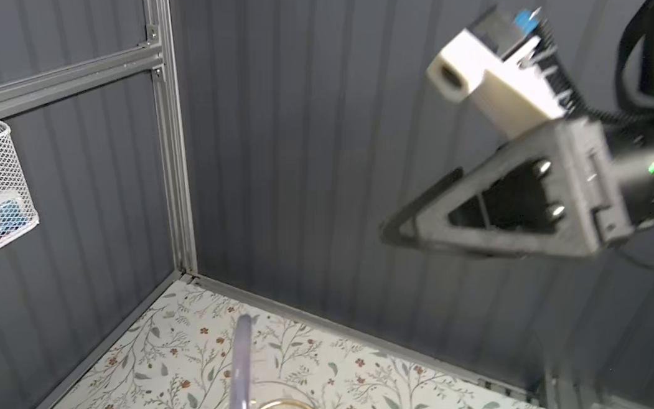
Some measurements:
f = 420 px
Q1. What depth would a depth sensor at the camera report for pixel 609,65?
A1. 58.1 centimeters

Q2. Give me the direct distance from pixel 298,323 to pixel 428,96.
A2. 44.1 centimeters

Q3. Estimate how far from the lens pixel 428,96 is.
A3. 65.1 centimeters

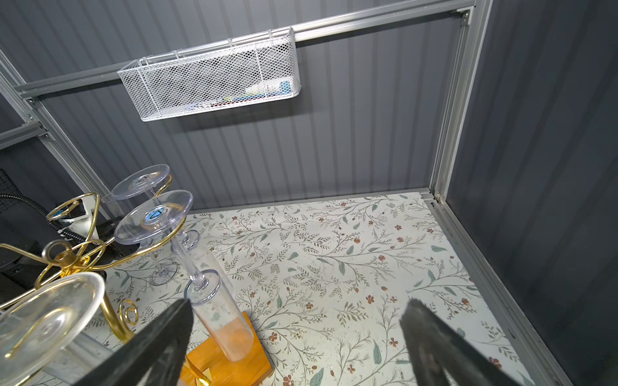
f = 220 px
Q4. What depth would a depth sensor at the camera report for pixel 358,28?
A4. 48.2 centimeters

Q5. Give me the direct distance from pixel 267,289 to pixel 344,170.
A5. 40.5 centimeters

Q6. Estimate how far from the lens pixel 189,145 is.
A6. 70.3 centimeters

